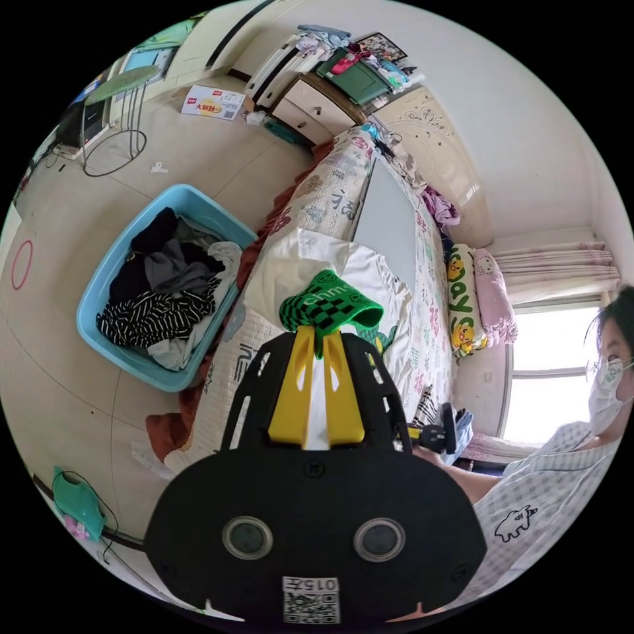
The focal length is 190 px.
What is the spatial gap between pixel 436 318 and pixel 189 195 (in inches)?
53.84

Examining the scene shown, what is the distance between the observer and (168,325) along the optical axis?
1.405ft

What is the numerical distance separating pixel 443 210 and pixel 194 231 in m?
1.95

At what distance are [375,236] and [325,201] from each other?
22.3 centimetres

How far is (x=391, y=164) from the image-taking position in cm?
93.1

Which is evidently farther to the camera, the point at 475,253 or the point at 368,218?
the point at 475,253

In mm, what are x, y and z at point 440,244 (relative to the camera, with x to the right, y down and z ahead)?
(1163, -760, 1449)

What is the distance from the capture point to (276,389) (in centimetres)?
7.7

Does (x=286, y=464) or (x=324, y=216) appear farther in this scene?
(x=324, y=216)

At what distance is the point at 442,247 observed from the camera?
1.47m

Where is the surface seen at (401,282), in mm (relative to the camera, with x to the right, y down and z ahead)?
(336, -166, 704)

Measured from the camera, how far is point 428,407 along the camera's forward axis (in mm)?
818

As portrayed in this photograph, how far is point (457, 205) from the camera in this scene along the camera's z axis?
1447 mm

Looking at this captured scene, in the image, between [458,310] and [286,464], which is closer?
[286,464]

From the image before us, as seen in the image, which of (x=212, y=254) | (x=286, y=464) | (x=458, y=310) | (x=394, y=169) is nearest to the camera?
(x=286, y=464)

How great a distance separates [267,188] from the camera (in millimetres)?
825

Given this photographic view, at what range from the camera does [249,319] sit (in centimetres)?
34.7

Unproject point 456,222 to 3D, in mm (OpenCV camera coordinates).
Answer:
(1359, -1000, 1362)

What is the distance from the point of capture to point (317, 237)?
46.2 centimetres

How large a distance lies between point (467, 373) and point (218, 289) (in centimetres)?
212.4

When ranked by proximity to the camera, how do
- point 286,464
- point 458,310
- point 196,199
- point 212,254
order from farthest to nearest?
point 458,310 → point 212,254 → point 196,199 → point 286,464

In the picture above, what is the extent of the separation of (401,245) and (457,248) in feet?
3.85

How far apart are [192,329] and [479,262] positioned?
2.02m
